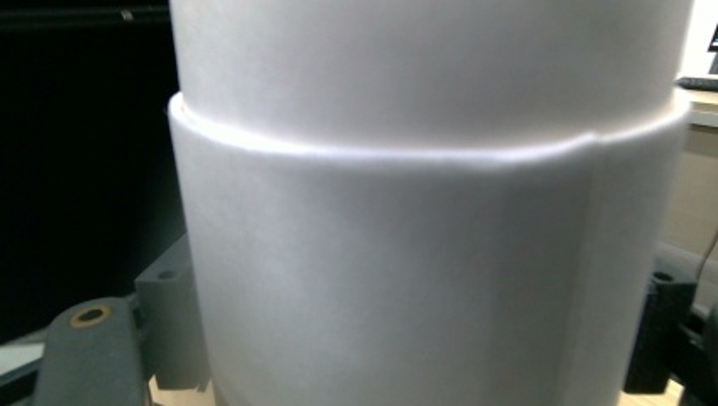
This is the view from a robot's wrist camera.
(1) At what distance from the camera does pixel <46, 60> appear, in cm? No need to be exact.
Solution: 81 cm
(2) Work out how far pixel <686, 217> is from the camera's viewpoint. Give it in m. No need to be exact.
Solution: 1.32 m
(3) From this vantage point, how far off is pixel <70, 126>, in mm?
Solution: 858 mm
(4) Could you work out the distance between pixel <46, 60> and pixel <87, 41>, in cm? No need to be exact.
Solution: 9 cm
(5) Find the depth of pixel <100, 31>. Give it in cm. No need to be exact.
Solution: 86 cm
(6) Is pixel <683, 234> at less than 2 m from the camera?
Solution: Yes
